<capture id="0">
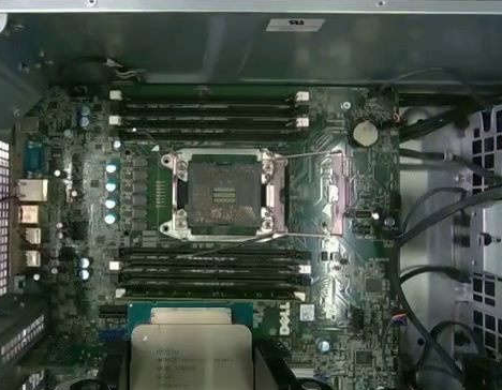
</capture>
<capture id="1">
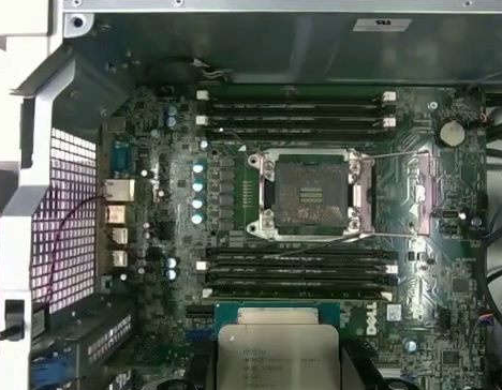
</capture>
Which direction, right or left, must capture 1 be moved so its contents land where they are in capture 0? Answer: left
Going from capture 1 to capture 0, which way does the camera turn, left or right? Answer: right
